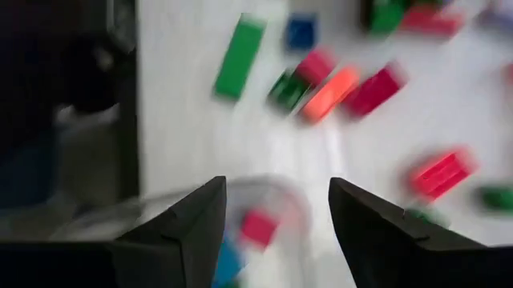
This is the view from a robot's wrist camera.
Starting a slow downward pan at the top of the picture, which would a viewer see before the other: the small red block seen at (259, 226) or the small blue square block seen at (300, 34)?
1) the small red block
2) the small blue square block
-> 2)
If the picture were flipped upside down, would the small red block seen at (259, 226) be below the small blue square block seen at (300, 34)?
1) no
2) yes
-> 1)
